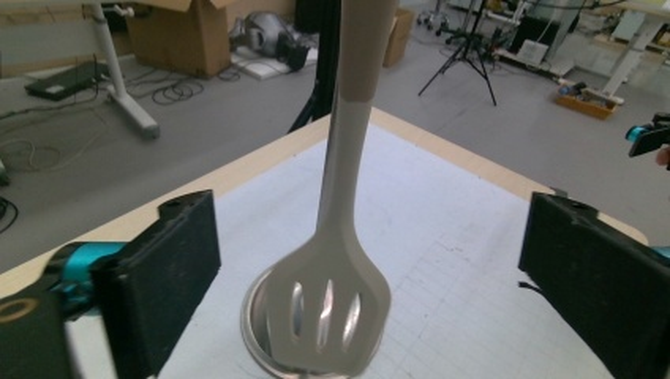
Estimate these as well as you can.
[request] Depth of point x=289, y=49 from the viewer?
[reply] 2.34 m
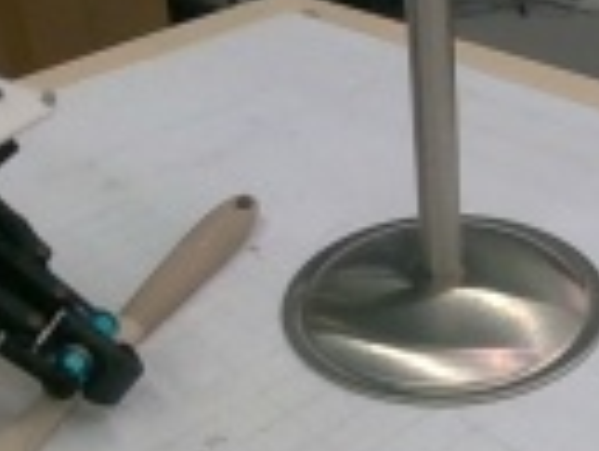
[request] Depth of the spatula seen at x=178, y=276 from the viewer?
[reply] 0.49 m
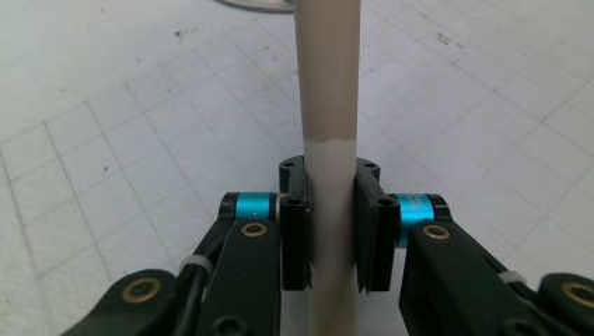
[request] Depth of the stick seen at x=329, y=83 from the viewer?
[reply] 0.07 m
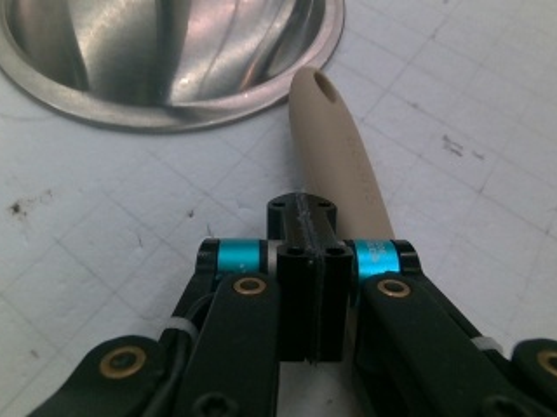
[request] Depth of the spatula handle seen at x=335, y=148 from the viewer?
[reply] 0.10 m
